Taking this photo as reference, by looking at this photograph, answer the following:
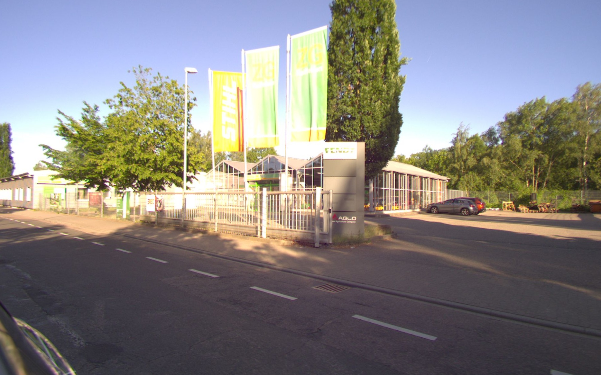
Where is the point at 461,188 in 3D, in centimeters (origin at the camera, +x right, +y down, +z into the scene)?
(2489, 13, 4978)

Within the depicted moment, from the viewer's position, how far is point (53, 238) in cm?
965

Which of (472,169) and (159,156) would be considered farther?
(472,169)

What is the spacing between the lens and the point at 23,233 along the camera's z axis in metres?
10.7

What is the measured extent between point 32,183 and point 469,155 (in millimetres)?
57951

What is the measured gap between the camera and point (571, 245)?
34.4ft

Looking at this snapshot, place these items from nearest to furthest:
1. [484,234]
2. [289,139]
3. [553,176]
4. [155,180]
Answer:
[289,139] < [484,234] < [155,180] < [553,176]

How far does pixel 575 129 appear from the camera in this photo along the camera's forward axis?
142 feet

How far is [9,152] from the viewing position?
59.1 m

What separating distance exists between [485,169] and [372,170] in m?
45.3

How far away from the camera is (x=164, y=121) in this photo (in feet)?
51.3

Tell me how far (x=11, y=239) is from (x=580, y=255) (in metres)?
15.3

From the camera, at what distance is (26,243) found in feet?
28.4

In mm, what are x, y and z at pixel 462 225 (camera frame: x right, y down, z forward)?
(8670, 1957, 17281)

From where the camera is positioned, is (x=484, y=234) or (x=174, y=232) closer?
(x=174, y=232)

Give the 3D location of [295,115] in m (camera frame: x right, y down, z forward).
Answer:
(-0.17, -2.36, 10.86)

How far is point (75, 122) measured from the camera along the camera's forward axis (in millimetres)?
20388

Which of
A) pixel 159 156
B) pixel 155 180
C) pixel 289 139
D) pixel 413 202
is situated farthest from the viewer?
pixel 413 202

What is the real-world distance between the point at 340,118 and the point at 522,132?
51664 mm

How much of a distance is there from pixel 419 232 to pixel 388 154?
12.0 ft

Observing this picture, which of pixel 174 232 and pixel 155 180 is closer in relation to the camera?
pixel 174 232

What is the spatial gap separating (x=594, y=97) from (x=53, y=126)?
60.1 metres

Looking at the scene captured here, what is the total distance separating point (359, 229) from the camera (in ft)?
36.9
